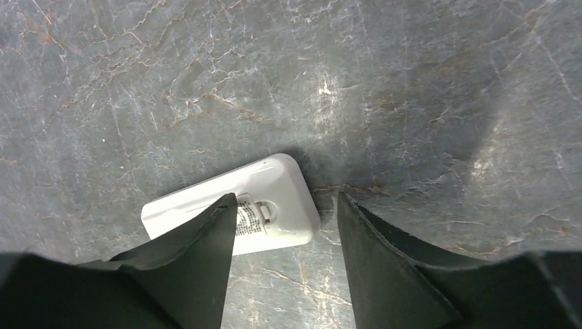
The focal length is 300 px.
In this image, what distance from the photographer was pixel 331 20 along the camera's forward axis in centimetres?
13.0

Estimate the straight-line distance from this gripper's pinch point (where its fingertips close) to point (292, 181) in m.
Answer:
0.009

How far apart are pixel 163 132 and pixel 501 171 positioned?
190mm

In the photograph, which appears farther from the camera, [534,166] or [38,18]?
[38,18]

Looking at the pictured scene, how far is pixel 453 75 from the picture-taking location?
0.116 meters

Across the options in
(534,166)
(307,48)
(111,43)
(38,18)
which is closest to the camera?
(534,166)

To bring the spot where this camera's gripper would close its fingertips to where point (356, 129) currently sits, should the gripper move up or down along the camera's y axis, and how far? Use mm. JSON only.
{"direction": "up", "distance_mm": 34}

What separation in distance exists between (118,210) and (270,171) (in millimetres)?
175

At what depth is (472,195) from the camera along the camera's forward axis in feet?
0.410

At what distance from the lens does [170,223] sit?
0.191m

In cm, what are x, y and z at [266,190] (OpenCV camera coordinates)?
(-1.2, 1.3, 15.4)

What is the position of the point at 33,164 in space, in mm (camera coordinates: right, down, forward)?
(-264, -1, 303)

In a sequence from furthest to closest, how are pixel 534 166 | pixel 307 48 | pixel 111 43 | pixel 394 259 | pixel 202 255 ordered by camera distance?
pixel 111 43 > pixel 307 48 > pixel 534 166 > pixel 202 255 > pixel 394 259

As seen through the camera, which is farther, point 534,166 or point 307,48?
point 307,48

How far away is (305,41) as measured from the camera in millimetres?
138

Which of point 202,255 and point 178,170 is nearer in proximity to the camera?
point 202,255

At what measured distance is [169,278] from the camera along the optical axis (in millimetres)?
66

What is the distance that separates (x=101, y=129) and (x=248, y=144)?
13.8 cm

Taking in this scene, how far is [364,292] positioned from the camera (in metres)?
0.097

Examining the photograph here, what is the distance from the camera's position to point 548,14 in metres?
0.098

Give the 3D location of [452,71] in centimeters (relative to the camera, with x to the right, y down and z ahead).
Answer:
(6.4, -3.7, 11.5)

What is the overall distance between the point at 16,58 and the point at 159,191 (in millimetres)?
184

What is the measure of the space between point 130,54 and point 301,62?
0.402 ft

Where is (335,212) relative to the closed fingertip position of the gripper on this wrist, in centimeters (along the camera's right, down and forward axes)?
(2.6, 0.8, 0.8)

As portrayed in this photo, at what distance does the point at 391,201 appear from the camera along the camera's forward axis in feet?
0.466

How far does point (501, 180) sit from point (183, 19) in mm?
176

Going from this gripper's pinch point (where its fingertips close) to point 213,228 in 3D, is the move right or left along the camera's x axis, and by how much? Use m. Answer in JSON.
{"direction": "left", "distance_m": 0.025}
